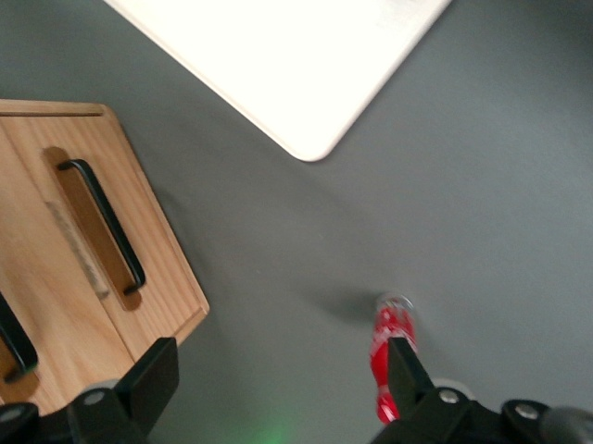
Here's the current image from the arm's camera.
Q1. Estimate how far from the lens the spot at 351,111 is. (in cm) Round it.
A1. 43 centimetres

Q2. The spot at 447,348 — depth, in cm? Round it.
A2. 50 centimetres

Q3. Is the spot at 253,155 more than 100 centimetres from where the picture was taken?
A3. no

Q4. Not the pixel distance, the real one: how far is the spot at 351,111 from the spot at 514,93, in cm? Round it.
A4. 18 centimetres

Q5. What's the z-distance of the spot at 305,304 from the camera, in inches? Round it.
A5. 21 inches

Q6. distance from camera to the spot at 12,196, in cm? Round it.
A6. 34 centimetres

